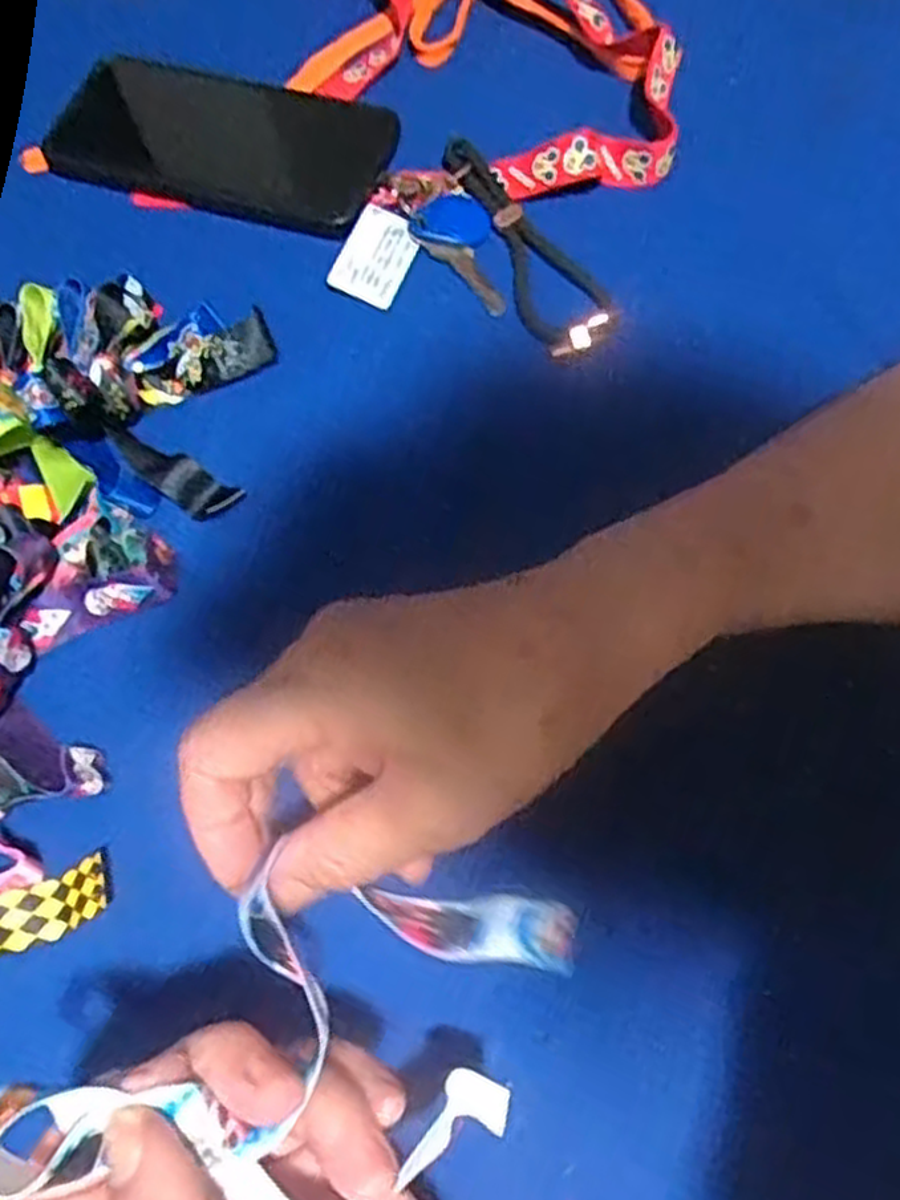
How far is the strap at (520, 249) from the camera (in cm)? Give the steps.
Edge pixels: (442, 159), (601, 334)
Real size across the view ≈ 10.7 cm
Size in the image = sqrt((601 - 442)^2 + (334 - 159)^2) = 236 px
Focal length ≈ 940 px
Depth = focal length * real size / size in the image = 940 * 10.7 / 236 = 42.6 cm
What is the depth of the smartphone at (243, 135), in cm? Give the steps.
Edge pixels: (61, 112), (379, 181)
Real size across the view ≈ 16.0 cm
Size in the image = sqrt((379 - 61)^2 + (181 - 112)^2) = 325 px
Depth = focal length * real size / size in the image = 940 * 16.0 / 325 = 46.3 cm
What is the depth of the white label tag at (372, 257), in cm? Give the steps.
Edge pixels: (397, 214), (354, 299)
Real size across the view ≈ 4.4 cm
Size in the image = sqrt((397 - 354)^2 + (299 - 214)^2) = 95 px
Depth = focal length * real size / size in the image = 940 * 4.4 / 95 = 43.5 cm
